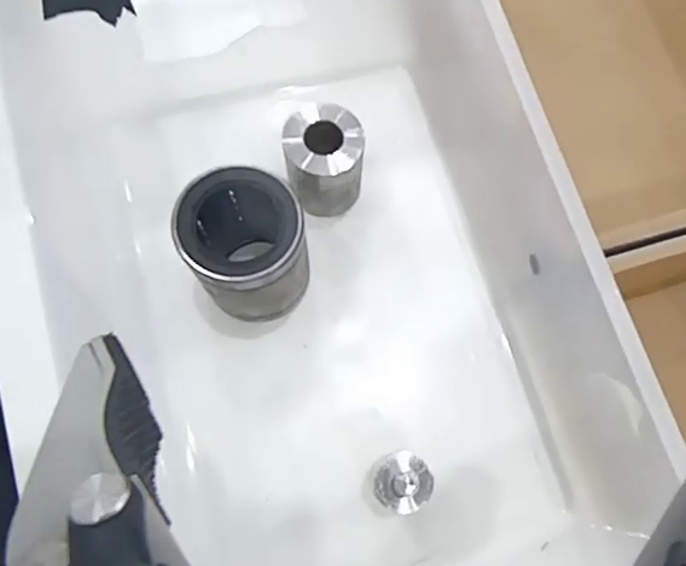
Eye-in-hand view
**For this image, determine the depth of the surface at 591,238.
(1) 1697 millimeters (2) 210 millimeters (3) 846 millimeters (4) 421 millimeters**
(2) 210 millimeters

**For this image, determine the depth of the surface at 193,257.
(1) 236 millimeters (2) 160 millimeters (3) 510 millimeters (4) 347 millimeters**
(1) 236 millimeters

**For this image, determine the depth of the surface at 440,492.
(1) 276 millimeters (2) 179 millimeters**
(1) 276 millimeters

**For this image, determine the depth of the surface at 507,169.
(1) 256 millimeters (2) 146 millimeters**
(1) 256 millimeters

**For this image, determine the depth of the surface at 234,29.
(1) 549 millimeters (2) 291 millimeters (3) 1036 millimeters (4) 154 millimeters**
(2) 291 millimeters

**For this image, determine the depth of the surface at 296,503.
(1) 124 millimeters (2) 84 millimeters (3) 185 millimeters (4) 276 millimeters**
(4) 276 millimeters

